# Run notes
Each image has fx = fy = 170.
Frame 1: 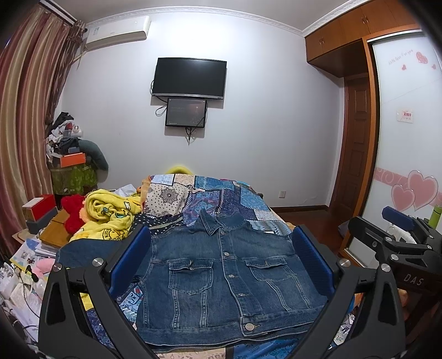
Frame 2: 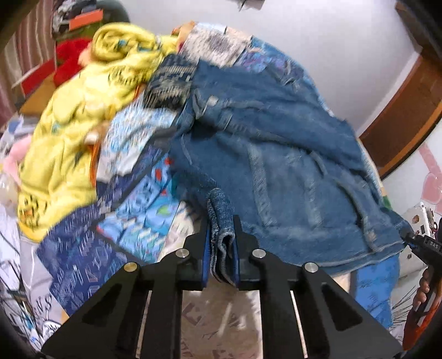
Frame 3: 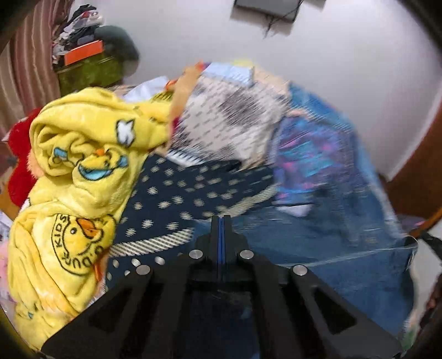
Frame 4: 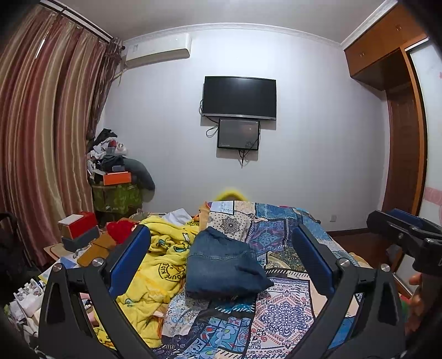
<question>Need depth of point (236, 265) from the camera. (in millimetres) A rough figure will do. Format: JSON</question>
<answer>{"estimate_mm": 473}</answer>
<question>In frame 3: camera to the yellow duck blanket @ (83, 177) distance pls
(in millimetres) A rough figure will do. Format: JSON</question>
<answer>{"estimate_mm": 170}</answer>
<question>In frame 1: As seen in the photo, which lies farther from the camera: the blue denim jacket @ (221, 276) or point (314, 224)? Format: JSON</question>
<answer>{"estimate": "point (314, 224)"}</answer>
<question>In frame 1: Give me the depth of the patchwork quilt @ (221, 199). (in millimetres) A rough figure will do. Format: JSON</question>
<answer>{"estimate_mm": 896}</answer>
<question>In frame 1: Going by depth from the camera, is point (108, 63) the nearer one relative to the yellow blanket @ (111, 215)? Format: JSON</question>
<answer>{"estimate": false}</answer>
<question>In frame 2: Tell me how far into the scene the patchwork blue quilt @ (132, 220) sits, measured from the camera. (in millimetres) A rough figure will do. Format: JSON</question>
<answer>{"estimate_mm": 166}</answer>
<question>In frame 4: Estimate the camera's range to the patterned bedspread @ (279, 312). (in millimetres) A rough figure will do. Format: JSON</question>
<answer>{"estimate_mm": 324}</answer>
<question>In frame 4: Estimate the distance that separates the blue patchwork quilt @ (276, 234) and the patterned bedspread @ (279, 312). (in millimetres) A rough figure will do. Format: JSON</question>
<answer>{"estimate_mm": 439}</answer>
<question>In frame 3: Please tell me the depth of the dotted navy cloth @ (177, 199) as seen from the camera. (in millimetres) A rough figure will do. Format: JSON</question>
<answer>{"estimate_mm": 211}</answer>
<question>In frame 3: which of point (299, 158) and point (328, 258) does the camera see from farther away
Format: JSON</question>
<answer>{"estimate": "point (299, 158)"}</answer>
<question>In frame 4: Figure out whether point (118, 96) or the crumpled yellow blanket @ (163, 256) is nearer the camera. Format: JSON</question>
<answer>{"estimate": "crumpled yellow blanket @ (163, 256)"}</answer>
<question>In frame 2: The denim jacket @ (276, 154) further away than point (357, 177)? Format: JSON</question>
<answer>{"estimate": false}</answer>
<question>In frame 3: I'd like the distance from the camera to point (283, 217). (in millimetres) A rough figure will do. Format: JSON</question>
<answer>{"estimate_mm": 203}</answer>
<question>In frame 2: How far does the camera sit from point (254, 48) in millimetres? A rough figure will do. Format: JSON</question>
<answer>{"estimate_mm": 567}</answer>
